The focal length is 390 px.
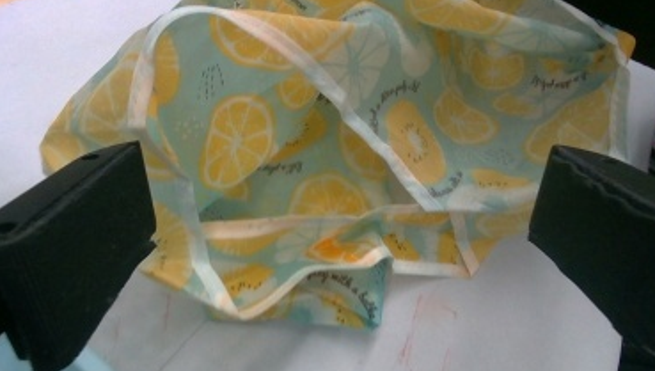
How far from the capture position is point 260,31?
0.143 m

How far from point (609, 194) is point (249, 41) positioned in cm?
12.9

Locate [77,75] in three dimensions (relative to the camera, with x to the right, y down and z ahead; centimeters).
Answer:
(-18.0, -7.9, 27.2)

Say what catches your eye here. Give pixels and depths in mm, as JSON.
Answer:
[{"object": "bag", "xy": [339, 157], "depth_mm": 209}]

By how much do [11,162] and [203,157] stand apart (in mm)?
155

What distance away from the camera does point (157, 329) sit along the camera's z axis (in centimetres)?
19.0

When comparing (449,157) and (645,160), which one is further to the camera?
(645,160)

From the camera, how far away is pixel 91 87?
13.8 centimetres

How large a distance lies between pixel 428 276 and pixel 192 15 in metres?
0.190

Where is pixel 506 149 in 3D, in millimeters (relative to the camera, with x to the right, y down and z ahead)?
(101, -20, 220)

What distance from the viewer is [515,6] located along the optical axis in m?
0.209

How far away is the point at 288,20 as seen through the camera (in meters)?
0.154

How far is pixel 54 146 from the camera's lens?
0.138 m

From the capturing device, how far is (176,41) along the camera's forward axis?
0.135 m

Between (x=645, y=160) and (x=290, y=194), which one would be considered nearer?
(x=290, y=194)

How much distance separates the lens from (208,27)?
13.8 cm

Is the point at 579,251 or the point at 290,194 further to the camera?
the point at 290,194

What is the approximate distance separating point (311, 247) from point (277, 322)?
47 millimetres
